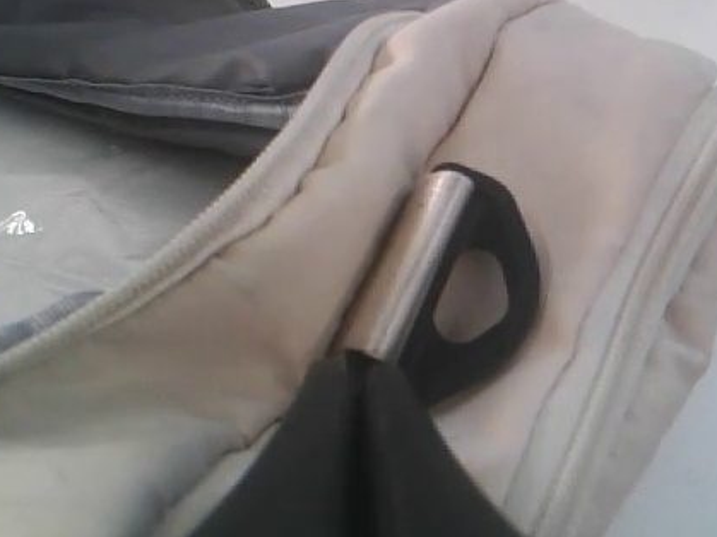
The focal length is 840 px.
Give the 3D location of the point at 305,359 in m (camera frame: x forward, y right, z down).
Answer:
(0.159, -0.010, 0.017)

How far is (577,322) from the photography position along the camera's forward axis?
6.40 inches

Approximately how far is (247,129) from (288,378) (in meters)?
0.14

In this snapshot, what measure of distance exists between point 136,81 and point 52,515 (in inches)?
8.13

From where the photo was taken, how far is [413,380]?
0.515 ft

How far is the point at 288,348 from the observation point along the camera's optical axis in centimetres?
15.7

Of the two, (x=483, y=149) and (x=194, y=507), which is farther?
(x=483, y=149)

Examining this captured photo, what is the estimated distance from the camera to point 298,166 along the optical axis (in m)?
0.17

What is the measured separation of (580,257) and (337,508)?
102mm

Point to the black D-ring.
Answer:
(498, 281)

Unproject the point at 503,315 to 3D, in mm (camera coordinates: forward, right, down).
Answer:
(167, 29, 9)

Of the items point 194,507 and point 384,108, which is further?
point 384,108

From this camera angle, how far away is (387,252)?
16.7 centimetres

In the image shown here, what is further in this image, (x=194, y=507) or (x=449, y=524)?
(x=194, y=507)

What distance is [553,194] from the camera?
178 mm

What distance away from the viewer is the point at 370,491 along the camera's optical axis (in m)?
0.09

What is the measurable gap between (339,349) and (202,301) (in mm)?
27

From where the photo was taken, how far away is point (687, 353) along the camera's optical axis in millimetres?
177
